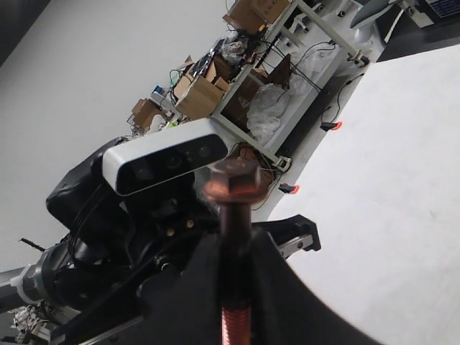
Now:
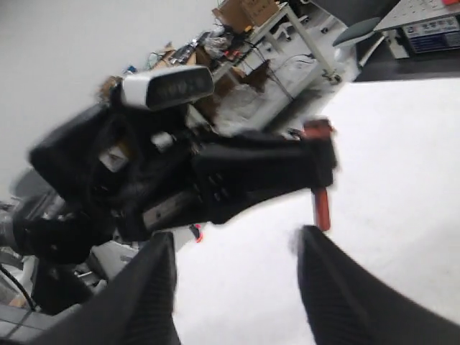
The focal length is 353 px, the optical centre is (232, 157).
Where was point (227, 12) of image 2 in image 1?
[238, 16]
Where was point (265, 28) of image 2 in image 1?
[279, 24]
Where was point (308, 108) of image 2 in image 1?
[339, 97]
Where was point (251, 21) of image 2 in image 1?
[264, 20]
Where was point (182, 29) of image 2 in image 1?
[200, 42]
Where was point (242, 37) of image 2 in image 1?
[257, 37]
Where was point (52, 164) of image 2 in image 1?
moved
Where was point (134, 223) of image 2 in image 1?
moved
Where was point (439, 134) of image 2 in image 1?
out of view
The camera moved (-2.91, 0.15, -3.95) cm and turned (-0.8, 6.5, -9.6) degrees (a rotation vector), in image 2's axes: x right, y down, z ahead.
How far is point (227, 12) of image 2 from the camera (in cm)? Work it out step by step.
Match in image 1: (238, 16)
Lens distortion: small
Corrected for the turn = (238, 16) rotated by (0.8, -6.5, 9.6) degrees = (222, 10)
Disparity in x = 222 - 227 = -5 px, too small to triangulate
Depth ≈ 218.1 cm
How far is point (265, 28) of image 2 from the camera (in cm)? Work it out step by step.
Match in image 1: (279, 24)
Lens distortion: small
Corrected for the turn = (279, 24) rotated by (0.8, -6.5, 9.6) degrees = (261, 26)
Disparity in x = 261 - 265 = -4 px, too small to triangulate
Depth ≈ 214.7 cm
